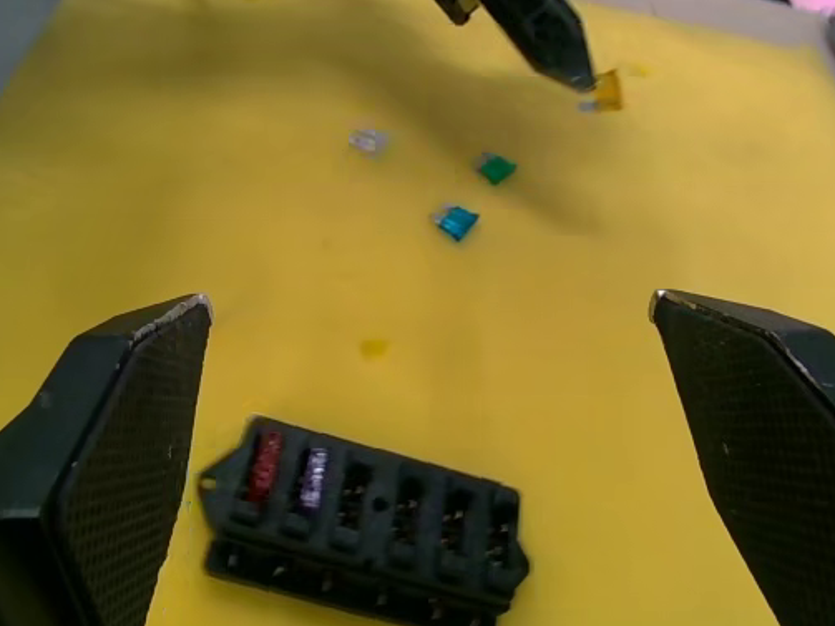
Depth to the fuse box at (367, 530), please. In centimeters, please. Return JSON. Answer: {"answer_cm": 18.6}
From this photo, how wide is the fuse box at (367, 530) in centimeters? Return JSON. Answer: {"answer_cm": 4.5}
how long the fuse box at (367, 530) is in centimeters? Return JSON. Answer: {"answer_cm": 10.2}
